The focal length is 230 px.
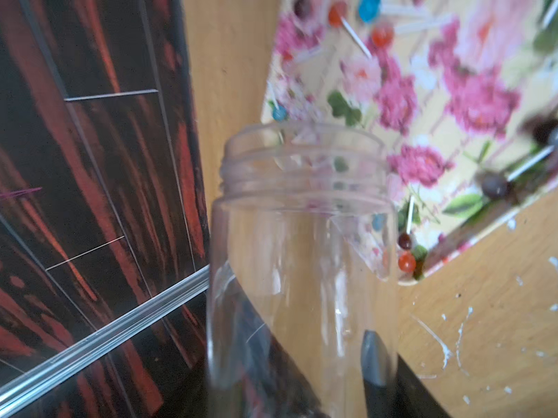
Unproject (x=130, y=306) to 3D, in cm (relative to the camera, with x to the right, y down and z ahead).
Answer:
(-31.8, 19.7, 52.8)

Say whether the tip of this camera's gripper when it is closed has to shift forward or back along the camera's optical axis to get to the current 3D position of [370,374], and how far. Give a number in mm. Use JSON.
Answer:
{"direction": "back", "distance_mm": 37}

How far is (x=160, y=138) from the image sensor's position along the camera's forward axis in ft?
1.296

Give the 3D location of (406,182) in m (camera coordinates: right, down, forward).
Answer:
(0.097, -0.019, 0.172)

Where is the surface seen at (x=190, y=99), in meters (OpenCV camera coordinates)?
(-0.140, -0.165, 0.391)

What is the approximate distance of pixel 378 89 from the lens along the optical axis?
0.537ft

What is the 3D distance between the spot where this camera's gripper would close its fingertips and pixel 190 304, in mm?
608

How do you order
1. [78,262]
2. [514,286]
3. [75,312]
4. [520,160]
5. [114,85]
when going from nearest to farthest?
[520,160]
[514,286]
[114,85]
[78,262]
[75,312]

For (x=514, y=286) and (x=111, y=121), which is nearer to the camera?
(x=514, y=286)

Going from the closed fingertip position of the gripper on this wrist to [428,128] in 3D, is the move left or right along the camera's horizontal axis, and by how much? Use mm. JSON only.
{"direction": "right", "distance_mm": 92}

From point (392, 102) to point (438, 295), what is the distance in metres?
0.151

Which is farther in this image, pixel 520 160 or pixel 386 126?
pixel 386 126

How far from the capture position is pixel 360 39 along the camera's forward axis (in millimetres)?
161

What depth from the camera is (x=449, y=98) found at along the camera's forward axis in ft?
0.445

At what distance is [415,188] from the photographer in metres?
0.169

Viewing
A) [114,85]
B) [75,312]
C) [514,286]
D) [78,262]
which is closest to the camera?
[514,286]

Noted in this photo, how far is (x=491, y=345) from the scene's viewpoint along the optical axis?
0.171m

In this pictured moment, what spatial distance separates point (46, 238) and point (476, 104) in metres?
0.507

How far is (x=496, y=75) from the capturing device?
11.8 centimetres

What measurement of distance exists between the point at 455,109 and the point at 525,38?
38 mm

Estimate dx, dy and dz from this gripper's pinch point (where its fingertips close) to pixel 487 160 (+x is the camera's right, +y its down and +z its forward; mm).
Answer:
(118, -79, 38)

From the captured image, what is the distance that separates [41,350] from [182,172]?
38.0 centimetres

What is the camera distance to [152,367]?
530 mm

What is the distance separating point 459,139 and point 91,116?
406 mm

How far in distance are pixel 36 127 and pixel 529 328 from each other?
505mm

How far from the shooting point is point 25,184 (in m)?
0.314

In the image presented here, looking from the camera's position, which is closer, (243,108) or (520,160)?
(520,160)
